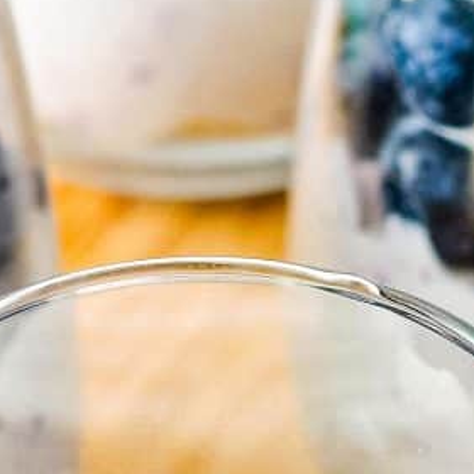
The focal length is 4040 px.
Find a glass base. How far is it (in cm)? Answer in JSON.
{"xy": [188, 168], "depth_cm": 59.3}
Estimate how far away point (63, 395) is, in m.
0.429
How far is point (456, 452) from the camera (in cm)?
41.0
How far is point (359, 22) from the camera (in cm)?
49.0
